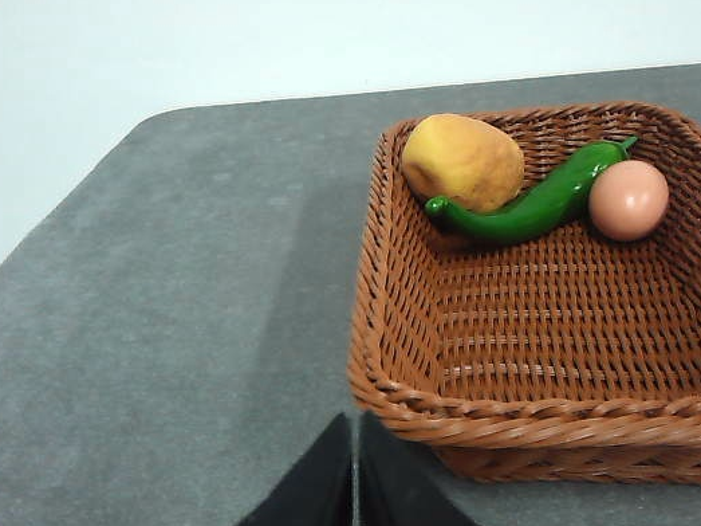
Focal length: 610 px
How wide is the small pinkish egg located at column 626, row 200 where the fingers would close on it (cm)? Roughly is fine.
5 centimeters, roughly.
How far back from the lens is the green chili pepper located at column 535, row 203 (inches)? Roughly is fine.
Maybe 14 inches.
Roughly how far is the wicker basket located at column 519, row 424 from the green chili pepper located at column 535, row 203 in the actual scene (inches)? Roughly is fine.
Looks like 8 inches.
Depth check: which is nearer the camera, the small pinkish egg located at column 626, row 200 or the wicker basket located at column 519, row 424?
The wicker basket is closer to the camera.
